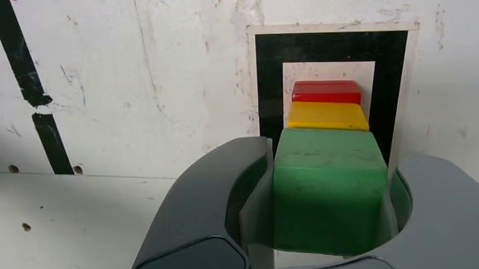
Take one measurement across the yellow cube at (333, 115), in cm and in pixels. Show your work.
Real span: about 3.7 cm
Edge pixels: (289, 114), (365, 117)
Span in the image = sqrt((365 - 289)^2 + (117 - 114)^2) = 76 px
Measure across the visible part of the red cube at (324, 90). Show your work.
Real span: about 4.0 cm
Edge pixels: (293, 89), (360, 92)
Span in the image = sqrt((360 - 293)^2 + (92 - 89)^2) = 67 px
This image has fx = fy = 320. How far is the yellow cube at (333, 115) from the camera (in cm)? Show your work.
Distance = focal length * real span / span in the image = 320 * 3.7 / 76 = 15.6 cm
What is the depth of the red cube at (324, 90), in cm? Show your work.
Distance = focal length * real span / span in the image = 320 * 4.0 / 67 = 19.1 cm
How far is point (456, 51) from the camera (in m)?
0.200
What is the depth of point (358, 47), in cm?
20.7
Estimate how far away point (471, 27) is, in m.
0.193
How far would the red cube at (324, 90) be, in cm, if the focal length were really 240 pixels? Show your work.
Distance = focal length * real span / span in the image = 240 * 4.0 / 67 = 14.3 cm
